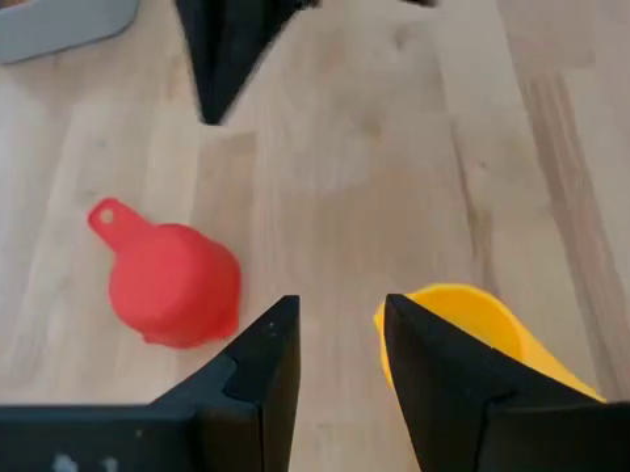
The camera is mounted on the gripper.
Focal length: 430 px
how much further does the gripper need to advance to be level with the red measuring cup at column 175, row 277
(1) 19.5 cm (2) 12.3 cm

2

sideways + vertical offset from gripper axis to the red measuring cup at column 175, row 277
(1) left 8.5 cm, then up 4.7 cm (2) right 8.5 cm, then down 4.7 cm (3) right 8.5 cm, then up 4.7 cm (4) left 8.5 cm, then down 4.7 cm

4

